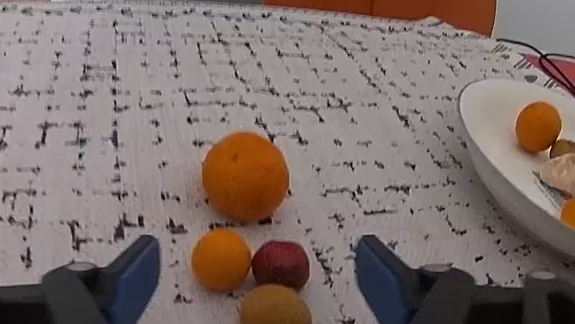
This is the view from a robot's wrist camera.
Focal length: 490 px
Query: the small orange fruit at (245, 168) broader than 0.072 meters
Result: No.
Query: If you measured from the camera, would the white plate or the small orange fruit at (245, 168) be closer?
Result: small orange fruit
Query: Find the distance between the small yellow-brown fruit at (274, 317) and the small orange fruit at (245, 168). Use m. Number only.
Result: 0.074
